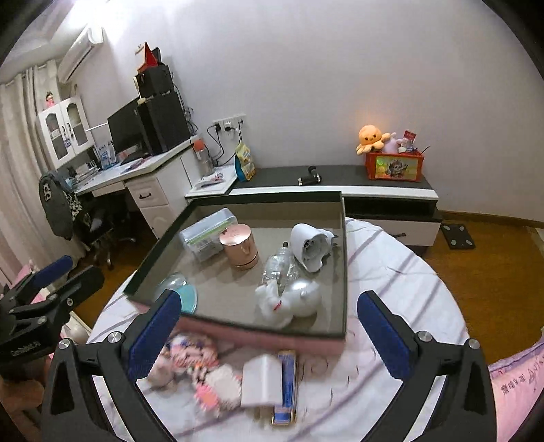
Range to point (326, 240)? roughly 27.0 centimeters
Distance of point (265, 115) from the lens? roughly 120.5 centimeters
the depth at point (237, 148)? roughly 123.9 centimeters
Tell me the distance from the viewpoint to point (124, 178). roughly 105.8 centimeters
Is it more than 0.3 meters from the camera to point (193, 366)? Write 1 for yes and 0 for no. 0
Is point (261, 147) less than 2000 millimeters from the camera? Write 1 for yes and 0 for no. 1
